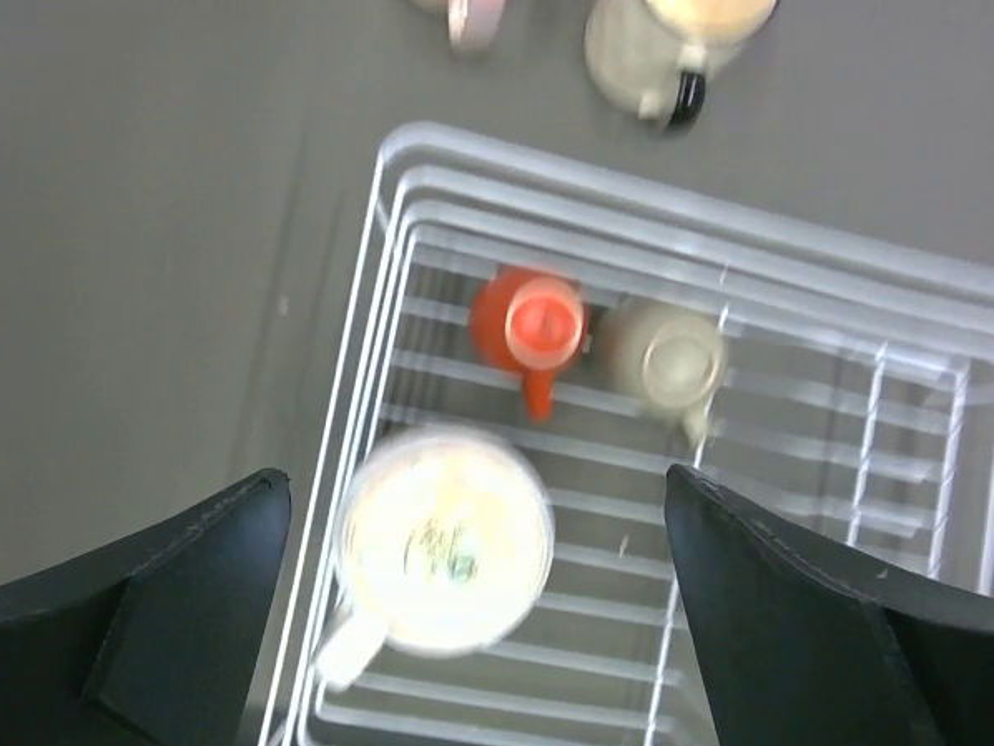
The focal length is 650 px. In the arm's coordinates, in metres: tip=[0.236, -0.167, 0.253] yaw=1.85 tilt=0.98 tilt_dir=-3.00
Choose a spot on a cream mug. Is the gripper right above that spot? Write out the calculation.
Cream mug: pixel (446, 522)
Where the gripper would land: (427, 474)
Error right in the picture: about 0.007 m
Error up in the picture: about -0.018 m
Picture right, in the arm's axes = (cos(yaw), sin(yaw)) = (cos(1.85), sin(1.85)) = (-0.276, 0.961)
Picture up, in the arm's axes = (-sin(yaw), cos(yaw)) = (-0.961, -0.276)
Move = error right * picture right + error up * picture up = 0.007 * (-0.276, 0.961) + (-0.018) * (-0.961, -0.276) = (0.015, 0.012) m
New position = tip + move = (0.236, -0.167) + (0.015, 0.012) = (0.251, -0.155) m
Distance to move = sqrt(0.015^2 + 0.012^2) = 0.019 m
Lined up (within 0.02 m)? 0.019 < 0.02, so yes
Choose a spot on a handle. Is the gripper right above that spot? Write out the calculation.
Handle: pixel (356, 635)
Where the gripper would land: (427, 474)
Error right in the picture: about -0.026 m
Error up in the picture: about -0.065 m
Picture right, in the arm's axes = (cos(yaw), sin(yaw)) = (cos(1.85), sin(1.85)) = (-0.276, 0.961)
Picture up, in the arm's axes = (-sin(yaw), cos(yaw)) = (-0.961, -0.276)
Move = error right * picture right + error up * picture up = -0.026 * (-0.276, 0.961) + (-0.065) * (-0.961, -0.276) = (0.070, -0.007) m
New position = tip + move = (0.236, -0.167) + (0.070, -0.007) = (0.306, -0.174) m
Distance to move = sqrt(0.070^2 + (-0.007)^2) = 0.070 m
Lined up (within 0.02 m)? 0.070 >= 0.02, so no
